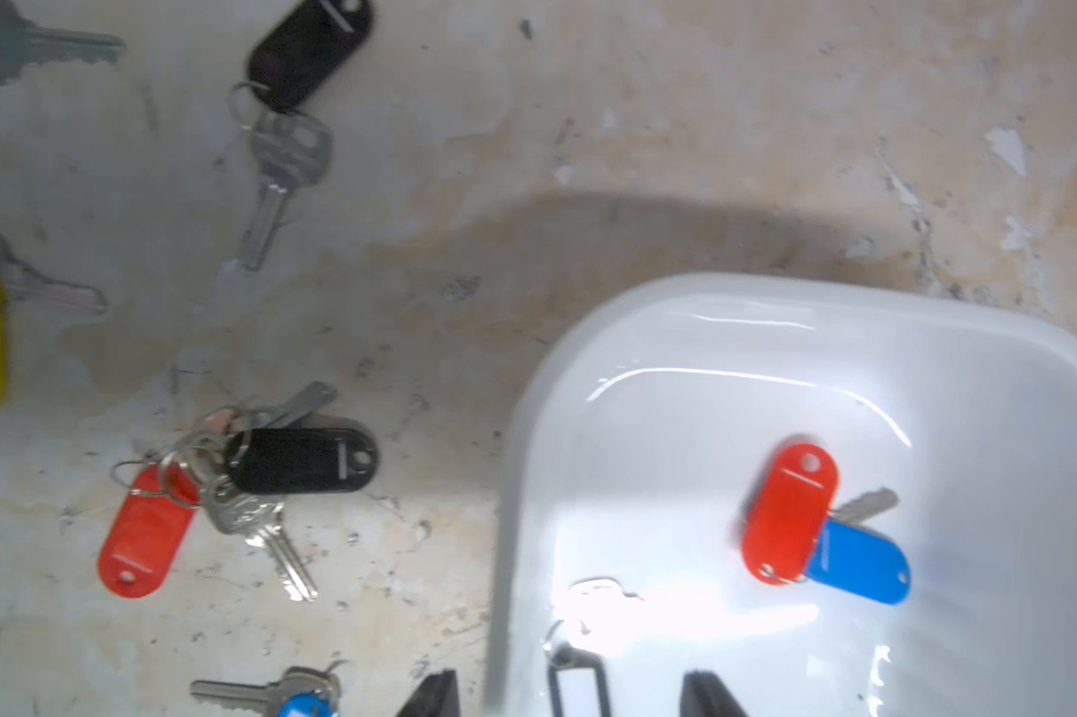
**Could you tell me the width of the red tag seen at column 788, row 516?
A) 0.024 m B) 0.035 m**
A

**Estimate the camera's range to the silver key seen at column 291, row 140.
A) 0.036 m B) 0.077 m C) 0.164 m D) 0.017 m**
C

